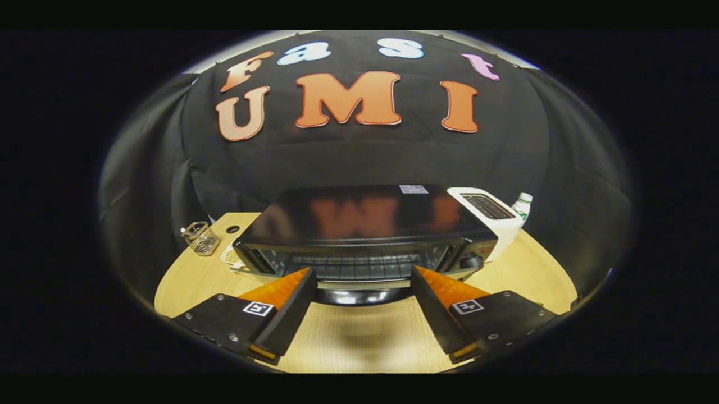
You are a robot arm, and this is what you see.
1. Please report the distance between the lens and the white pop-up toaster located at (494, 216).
Somewhere near 322 mm.
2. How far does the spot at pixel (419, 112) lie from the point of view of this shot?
The spot at pixel (419, 112) sits about 566 mm away.
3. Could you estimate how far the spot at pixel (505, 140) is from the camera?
That's 581 mm.
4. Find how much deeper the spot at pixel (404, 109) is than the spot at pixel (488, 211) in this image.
224 mm behind.
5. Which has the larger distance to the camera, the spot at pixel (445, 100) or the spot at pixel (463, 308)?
It would be the spot at pixel (445, 100).
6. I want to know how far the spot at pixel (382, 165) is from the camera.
The depth is 682 mm.
